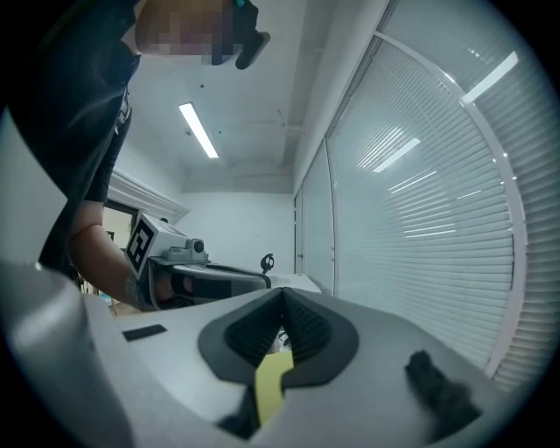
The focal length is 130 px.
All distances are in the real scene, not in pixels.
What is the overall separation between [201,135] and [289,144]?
1.936 meters

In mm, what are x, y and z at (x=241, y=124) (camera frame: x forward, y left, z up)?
(2201, 778, 1947)

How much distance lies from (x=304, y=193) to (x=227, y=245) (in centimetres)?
218.1

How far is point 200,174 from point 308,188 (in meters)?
3.115

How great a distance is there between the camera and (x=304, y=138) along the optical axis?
220.4cm

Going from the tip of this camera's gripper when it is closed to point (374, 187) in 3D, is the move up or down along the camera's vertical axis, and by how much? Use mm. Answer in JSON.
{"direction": "up", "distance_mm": 261}

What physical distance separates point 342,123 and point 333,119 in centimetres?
19.0

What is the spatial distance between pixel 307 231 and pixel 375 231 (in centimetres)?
139.1

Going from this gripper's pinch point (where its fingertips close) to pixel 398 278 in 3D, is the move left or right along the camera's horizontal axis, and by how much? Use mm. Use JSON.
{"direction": "right", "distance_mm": 555}

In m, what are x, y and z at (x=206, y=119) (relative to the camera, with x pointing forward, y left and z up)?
(1.937, 1.418, 1.980)

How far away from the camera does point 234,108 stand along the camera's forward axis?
1.813m

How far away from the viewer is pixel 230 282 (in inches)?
4.49

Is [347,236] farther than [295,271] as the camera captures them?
No

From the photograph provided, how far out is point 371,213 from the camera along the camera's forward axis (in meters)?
0.697

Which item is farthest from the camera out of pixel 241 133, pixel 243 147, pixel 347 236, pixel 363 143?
pixel 243 147

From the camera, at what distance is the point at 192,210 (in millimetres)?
3127

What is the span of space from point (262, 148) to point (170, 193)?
260.0 centimetres

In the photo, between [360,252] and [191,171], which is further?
[191,171]

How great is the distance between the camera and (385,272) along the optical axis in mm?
561

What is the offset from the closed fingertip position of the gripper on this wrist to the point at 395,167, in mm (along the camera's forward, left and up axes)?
(394, -563, 326)

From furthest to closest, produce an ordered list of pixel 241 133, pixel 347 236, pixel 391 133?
1. pixel 241 133
2. pixel 347 236
3. pixel 391 133

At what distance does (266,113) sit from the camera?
1.976 metres

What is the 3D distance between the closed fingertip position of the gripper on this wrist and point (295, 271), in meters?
3.197

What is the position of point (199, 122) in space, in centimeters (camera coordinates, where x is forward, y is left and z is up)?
(144.0, 116.6, 145.0)

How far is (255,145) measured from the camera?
9.322 ft

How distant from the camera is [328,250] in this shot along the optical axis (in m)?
1.260

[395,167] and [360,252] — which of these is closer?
[395,167]
